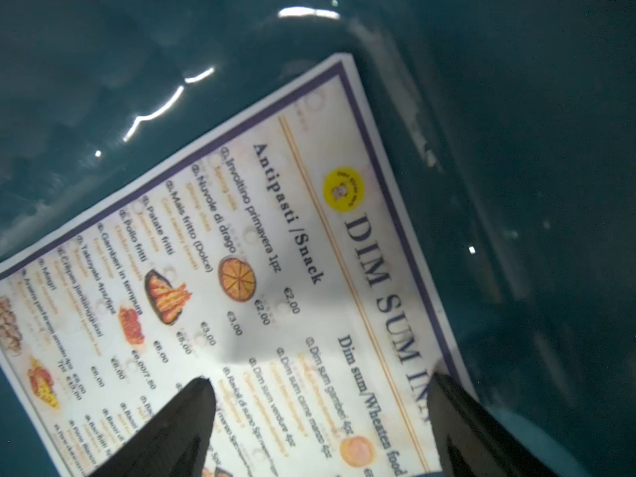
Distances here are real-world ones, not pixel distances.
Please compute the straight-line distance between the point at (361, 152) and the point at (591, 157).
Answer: 0.062 metres
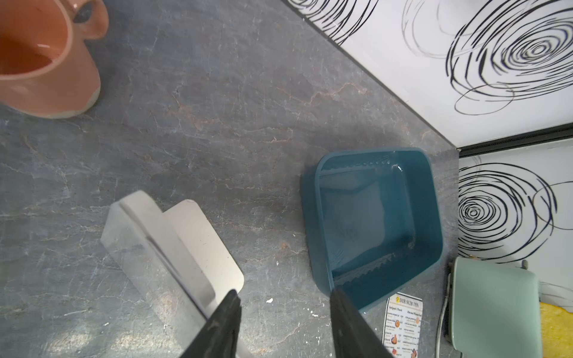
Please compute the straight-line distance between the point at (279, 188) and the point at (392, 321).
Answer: 0.397 metres
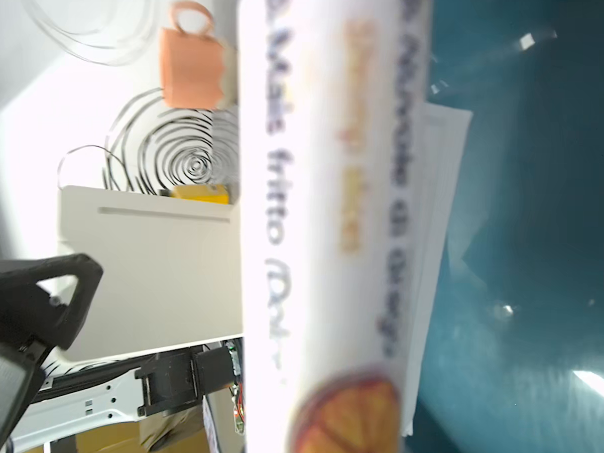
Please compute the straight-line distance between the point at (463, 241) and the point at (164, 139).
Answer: 0.658 metres
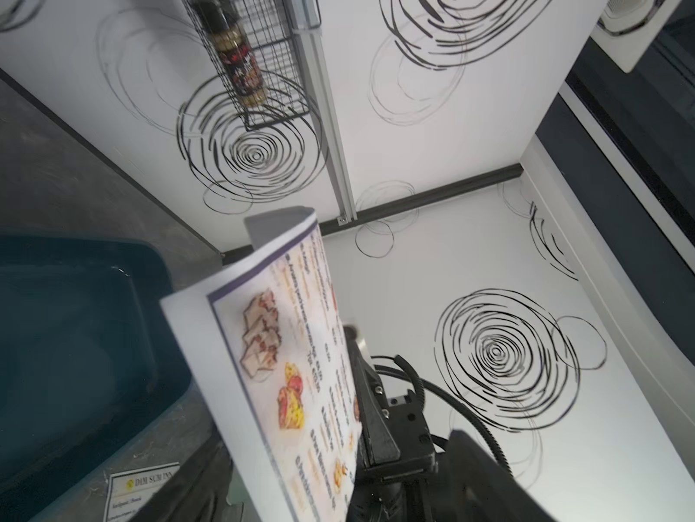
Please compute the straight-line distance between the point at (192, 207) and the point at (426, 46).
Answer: 0.606 metres
